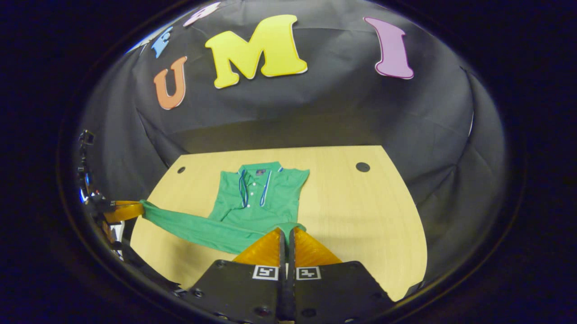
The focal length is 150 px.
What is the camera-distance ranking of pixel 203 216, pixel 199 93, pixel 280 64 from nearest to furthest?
pixel 280 64
pixel 203 216
pixel 199 93

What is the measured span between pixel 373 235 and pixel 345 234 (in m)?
0.081

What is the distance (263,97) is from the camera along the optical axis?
443 mm

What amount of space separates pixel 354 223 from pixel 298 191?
0.200m

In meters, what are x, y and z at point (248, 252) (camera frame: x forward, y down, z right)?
(0.086, 0.074, -0.031)

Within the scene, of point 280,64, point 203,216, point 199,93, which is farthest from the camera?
point 199,93

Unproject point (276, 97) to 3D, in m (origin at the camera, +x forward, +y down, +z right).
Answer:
(0.437, -0.261, -0.044)

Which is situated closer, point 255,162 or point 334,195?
point 334,195

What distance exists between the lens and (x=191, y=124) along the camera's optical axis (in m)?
0.551

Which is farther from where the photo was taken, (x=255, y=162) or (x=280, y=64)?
(x=255, y=162)

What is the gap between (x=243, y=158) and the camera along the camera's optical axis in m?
0.625

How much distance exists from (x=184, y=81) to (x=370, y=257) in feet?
3.153

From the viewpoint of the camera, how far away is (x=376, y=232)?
0.961 ft

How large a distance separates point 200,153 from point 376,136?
90.0 centimetres

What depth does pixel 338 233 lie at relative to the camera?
31.8 cm

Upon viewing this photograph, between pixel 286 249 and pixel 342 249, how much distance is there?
0.273m

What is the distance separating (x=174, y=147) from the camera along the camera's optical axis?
27.43 inches

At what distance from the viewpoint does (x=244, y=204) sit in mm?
415

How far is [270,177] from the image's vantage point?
0.498 metres

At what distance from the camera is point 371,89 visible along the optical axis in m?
0.348

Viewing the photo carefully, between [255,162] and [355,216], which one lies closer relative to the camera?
[355,216]

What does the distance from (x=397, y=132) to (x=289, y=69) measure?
488mm

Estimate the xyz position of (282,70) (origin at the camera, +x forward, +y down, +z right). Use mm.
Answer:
(362, -339, -23)
